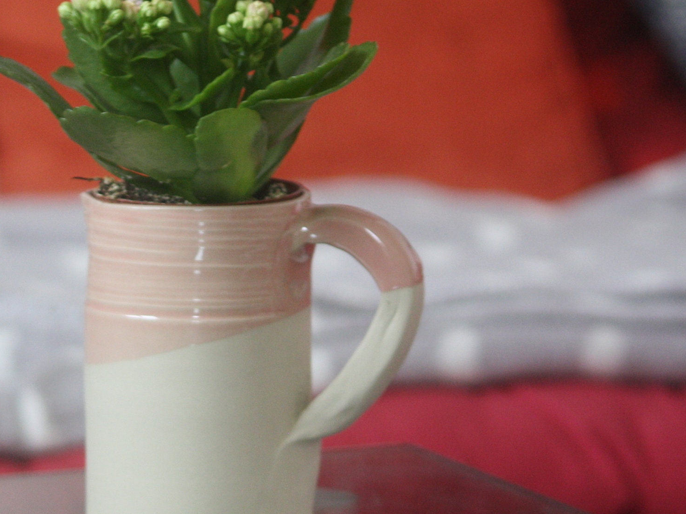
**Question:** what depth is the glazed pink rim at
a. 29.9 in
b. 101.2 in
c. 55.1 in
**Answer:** a

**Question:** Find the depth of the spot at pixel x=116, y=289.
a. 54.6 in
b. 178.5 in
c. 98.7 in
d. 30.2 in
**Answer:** d

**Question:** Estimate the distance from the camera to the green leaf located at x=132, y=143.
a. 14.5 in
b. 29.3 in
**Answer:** b

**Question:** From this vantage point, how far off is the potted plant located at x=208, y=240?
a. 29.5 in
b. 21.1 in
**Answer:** a

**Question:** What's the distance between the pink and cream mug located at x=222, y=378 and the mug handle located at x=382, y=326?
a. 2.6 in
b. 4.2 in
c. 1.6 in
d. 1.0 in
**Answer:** a

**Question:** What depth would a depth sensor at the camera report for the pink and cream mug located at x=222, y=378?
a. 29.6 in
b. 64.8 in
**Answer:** a

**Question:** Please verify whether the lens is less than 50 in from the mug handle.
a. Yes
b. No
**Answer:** a

